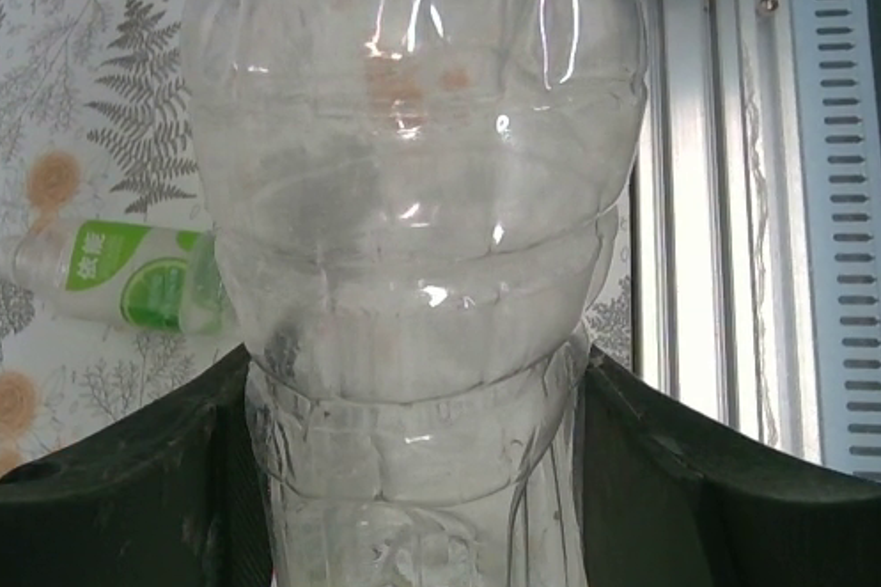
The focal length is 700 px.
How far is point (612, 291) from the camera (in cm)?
38.4
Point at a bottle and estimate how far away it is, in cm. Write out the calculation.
Pixel: (105, 272)
Edge pixels: (110, 321), (122, 222)
Apparent span = sqrt((122 - 110)^2 + (321 - 222)^2) = 100 px
True span ≈ 5.5 cm
Distance from the camera = focal length * true span / apparent span = 700 * 5.5 / 100 = 38.5 cm
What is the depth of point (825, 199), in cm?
37.5
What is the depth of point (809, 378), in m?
0.358
